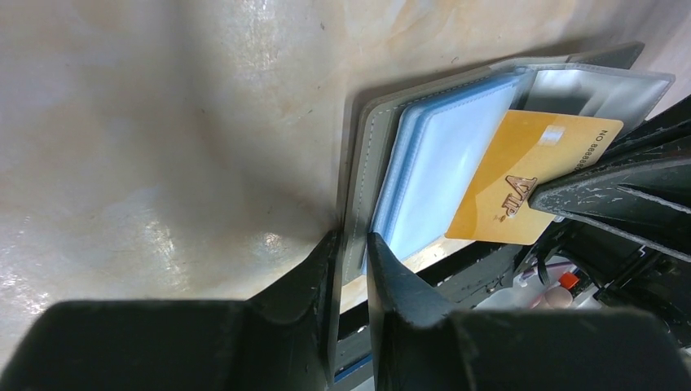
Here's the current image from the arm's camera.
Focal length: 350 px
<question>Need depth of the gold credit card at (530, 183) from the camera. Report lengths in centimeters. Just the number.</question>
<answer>17.2</answer>
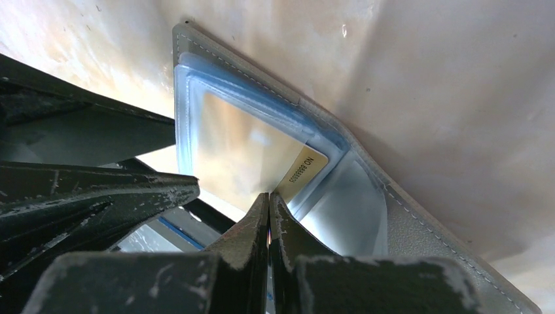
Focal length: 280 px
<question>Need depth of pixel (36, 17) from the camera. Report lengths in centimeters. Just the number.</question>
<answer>18.2</answer>
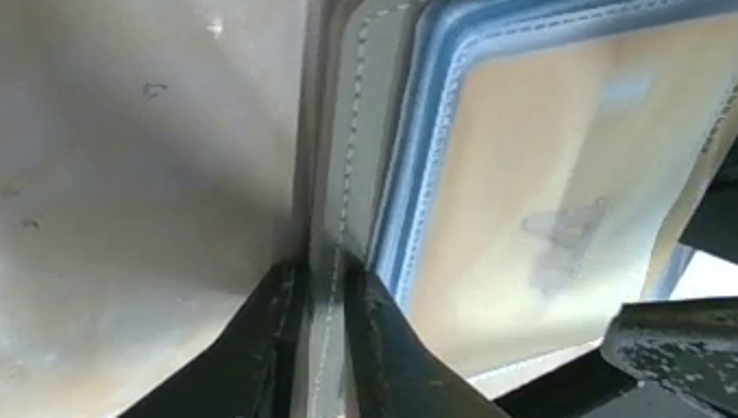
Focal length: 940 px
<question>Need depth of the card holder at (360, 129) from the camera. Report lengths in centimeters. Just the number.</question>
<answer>12.9</answer>
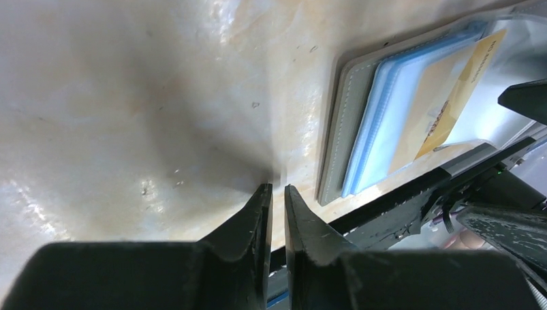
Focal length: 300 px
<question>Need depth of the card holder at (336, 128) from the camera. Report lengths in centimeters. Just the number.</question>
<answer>14.0</answer>
